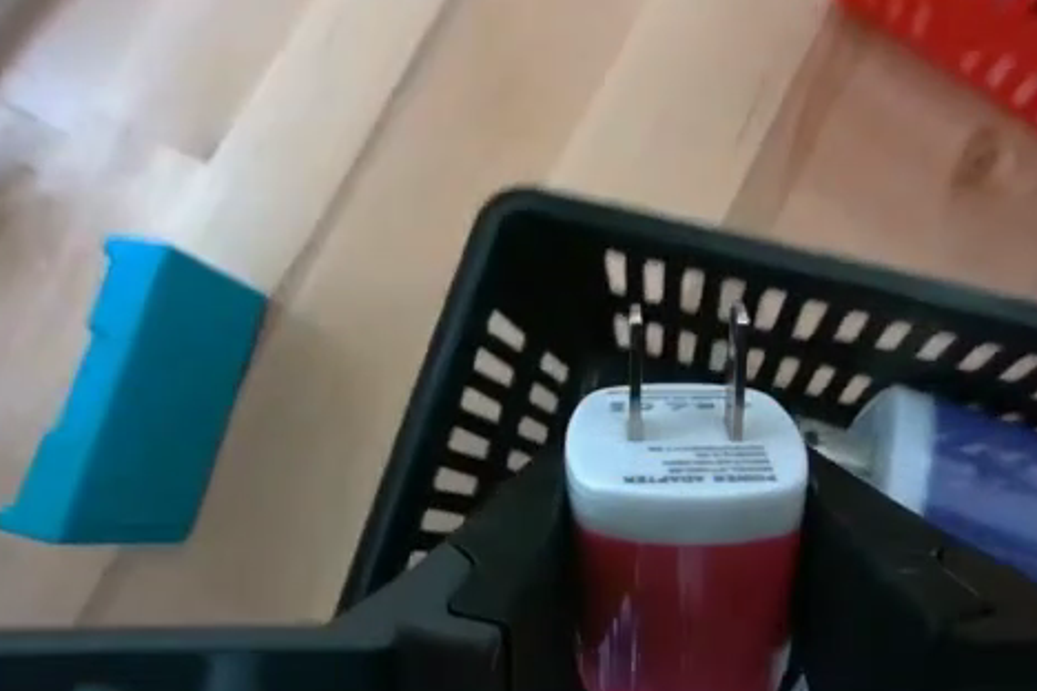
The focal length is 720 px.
Prompt: I need the length of the blue block located at (129, 397). Give it in mm.
Response: Around 61 millimeters

Prompt: closest to cam between the black tray located at (785, 277) and the power adapter located at (685, 532)?
Response: The power adapter

Prompt: How wide is the blue block located at (129, 397) where the fingers would close on it, in mm?
Response: Around 33 millimeters

Prompt: If I'm looking through this camera, how far away is the blue block located at (129, 397), in mm?
Response: Around 145 millimeters

